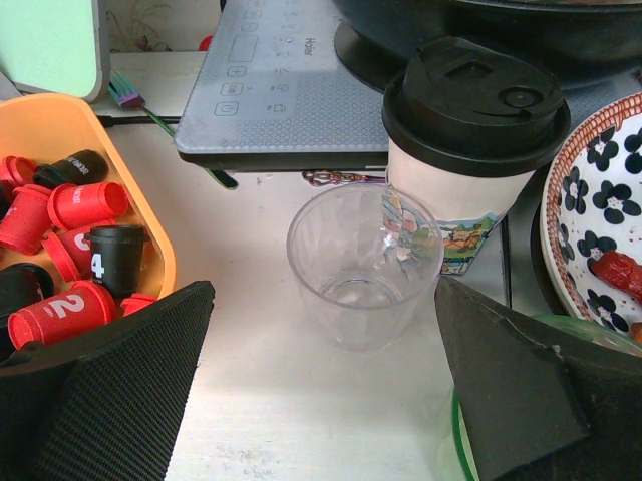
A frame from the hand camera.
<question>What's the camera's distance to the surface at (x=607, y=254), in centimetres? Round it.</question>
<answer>It's roughly 21cm from the lens.</answer>
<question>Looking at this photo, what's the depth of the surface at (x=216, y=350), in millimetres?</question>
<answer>Close to 233mm.</answer>
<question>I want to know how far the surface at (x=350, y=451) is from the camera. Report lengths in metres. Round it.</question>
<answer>It's 0.20m away.</answer>
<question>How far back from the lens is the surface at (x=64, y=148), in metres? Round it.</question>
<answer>It's roughly 0.31m from the lens.</answer>
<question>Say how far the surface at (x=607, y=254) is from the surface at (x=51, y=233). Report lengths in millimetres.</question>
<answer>Around 321mm.</answer>
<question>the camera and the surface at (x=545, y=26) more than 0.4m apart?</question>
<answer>nope</answer>
